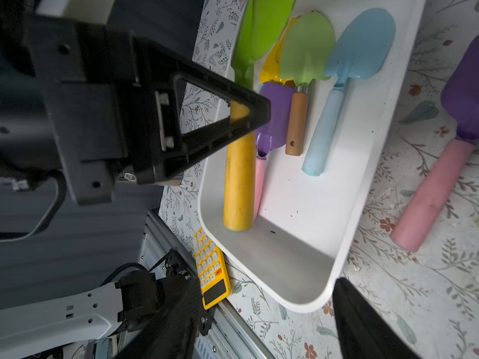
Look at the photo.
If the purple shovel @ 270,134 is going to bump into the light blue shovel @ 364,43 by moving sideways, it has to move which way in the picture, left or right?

right

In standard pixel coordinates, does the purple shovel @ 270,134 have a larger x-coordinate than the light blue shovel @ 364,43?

no

